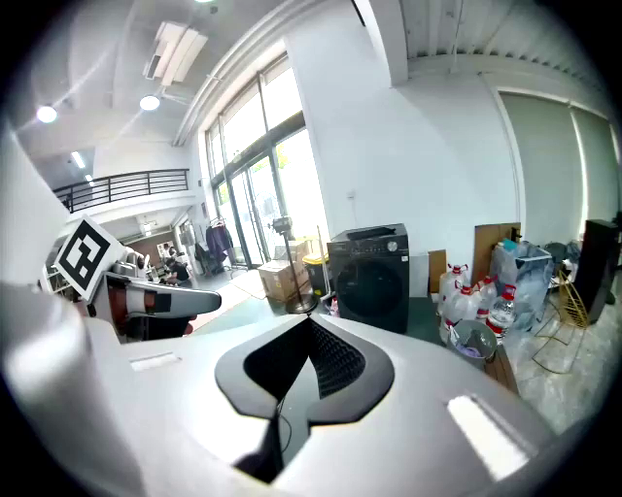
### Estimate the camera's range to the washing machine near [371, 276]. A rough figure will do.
1.0 m

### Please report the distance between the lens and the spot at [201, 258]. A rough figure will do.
3.4 m

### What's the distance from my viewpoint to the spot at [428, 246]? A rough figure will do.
1.3 m

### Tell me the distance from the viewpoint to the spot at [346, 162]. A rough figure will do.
1.5 m

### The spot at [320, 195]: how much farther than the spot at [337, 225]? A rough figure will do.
0.3 m

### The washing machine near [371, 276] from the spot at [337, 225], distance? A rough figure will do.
0.9 m

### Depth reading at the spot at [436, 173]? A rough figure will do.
1.1 m

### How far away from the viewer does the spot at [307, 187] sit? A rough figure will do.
2.2 m

